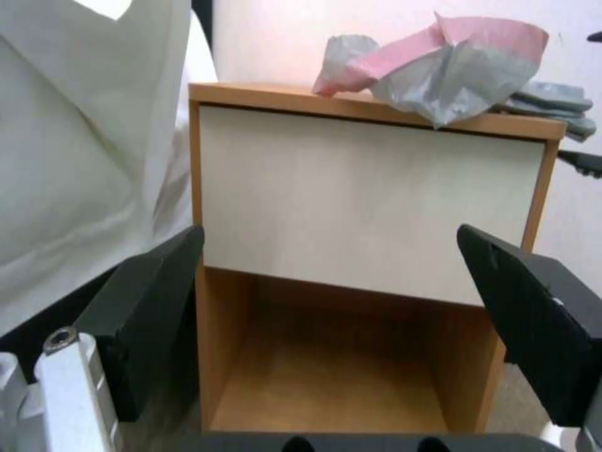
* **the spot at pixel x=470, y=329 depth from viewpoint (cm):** 43.3
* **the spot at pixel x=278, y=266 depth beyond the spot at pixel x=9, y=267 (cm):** 19.3
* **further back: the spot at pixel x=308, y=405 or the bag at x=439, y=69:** spot at pixel x=308, y=405
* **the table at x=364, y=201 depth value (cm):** 33.2
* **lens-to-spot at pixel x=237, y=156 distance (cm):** 33.7
